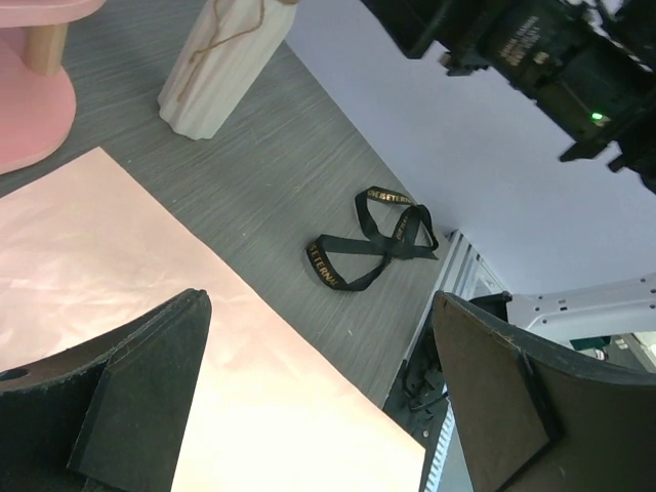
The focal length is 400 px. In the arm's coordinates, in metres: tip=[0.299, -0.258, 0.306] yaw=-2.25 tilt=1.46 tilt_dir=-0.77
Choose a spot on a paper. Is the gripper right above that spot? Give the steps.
Paper: at (94, 253)
Going straight down, the gripper lands at: (125, 410)
Offset right in the image ≈ -0.062 m
Offset up in the image ≈ 0.135 m
Image right, in the arm's axes = (cos(yaw), sin(yaw)) = (cos(-2.25), sin(-2.25)) = (-0.628, -0.778)
Image up, in the arm's axes = (-sin(yaw), cos(yaw)) = (0.778, -0.628)
Move = offset right × image right + offset up × image up = -0.062 × (-0.628, -0.778) + 0.135 × (0.778, -0.628) = (0.144, -0.037) m
New position = tip + move = (0.299, -0.258) + (0.144, -0.037) = (0.443, -0.295) m
Distance to move = √(0.144² + (-0.037)²) = 0.149 m
Lined up (within 0.02 m)? 0.149 ≥ 0.02, so no
